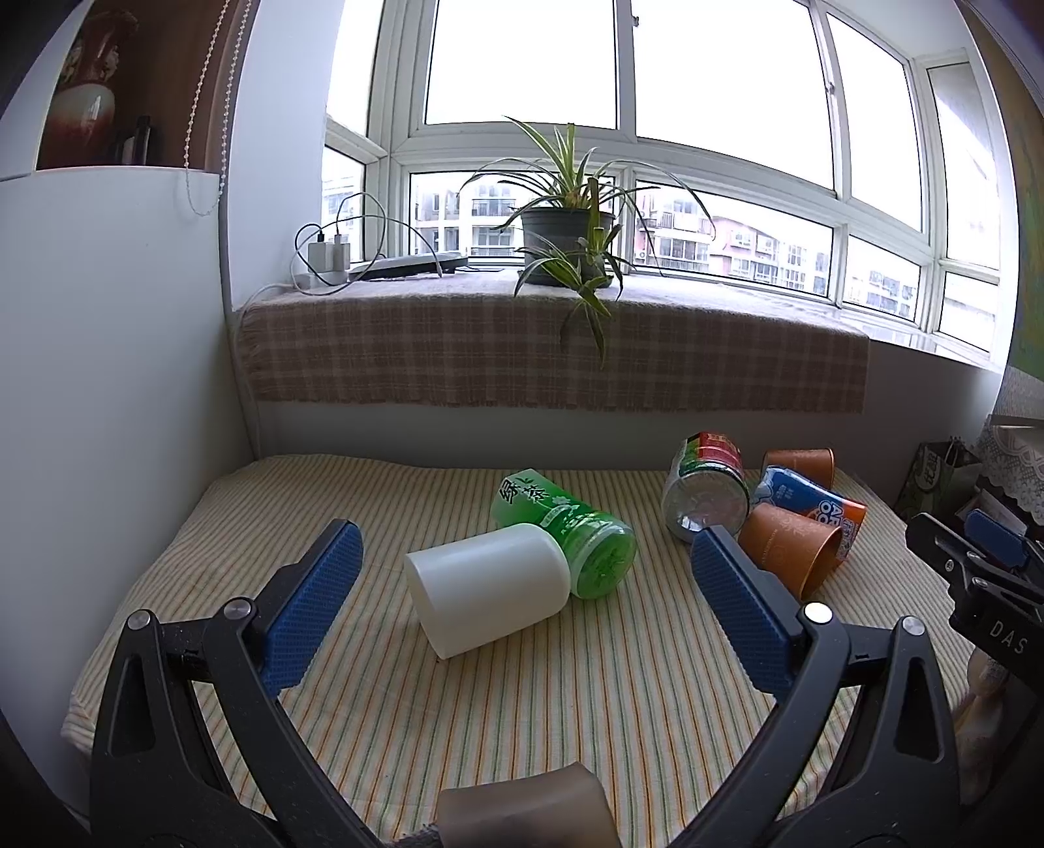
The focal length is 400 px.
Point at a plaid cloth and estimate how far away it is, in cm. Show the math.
Location: (455, 340)
Endpoints: (550, 407), (553, 288)
Apparent size = sqrt((553 - 550)**2 + (407 - 288)**2) = 119 px
Physical size ~ 13.7 cm
Depth = focal length * physical size / apparent size = 400 * 13.7 / 119 = 46.1 cm
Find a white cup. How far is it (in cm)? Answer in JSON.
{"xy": [476, 590], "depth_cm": 21.0}
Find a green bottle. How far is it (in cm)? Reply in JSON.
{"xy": [599, 546], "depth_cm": 25.4}
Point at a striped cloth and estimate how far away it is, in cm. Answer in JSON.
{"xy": [632, 684], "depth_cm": 20.6}
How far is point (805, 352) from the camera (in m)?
0.441
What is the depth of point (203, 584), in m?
0.235
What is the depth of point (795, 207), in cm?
100.5
